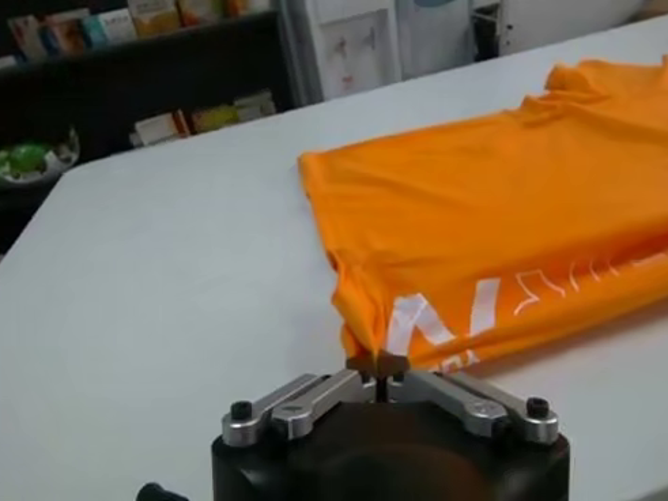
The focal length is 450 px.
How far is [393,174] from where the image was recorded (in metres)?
0.412

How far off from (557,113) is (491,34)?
4.927 ft

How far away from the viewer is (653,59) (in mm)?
559

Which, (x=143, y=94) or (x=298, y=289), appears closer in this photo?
(x=298, y=289)

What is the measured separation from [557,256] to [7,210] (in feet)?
5.748

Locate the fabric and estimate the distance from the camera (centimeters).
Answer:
(540, 218), 32.0 centimeters

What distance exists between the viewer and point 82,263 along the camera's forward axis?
404mm

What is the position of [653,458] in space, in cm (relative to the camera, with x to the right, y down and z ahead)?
(13.3, 8.6, 17.8)

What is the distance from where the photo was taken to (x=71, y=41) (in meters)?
1.522

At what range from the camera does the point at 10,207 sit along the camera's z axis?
152.1 centimetres

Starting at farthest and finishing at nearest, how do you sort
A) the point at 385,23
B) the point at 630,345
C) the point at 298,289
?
the point at 385,23 → the point at 298,289 → the point at 630,345

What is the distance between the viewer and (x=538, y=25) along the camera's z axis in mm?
1972

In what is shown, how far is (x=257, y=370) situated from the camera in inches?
10.26

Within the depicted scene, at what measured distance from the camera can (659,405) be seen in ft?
0.644

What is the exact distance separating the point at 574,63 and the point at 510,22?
1.596 meters

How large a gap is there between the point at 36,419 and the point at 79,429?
0.111ft

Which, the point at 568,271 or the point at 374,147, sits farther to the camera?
the point at 374,147

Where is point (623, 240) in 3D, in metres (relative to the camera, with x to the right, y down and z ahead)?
(0.190, -0.007, 0.286)
